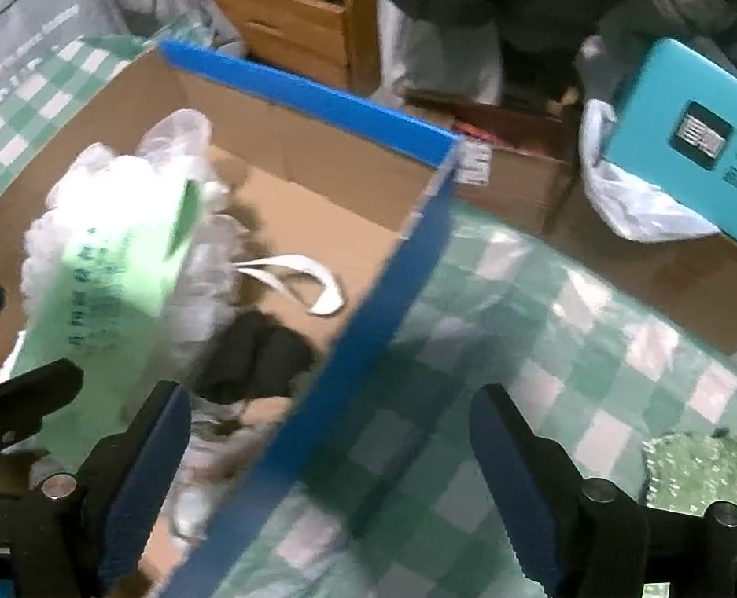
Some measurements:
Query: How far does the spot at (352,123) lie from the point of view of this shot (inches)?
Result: around 9.8 inches
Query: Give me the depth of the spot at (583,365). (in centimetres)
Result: around 27.9 centimetres
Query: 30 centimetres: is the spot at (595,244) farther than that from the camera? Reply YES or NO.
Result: YES
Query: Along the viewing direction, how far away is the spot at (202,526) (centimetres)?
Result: around 15.1 centimetres
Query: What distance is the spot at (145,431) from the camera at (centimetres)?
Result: around 8.9 centimetres
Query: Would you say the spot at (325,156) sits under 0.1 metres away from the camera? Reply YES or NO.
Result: NO
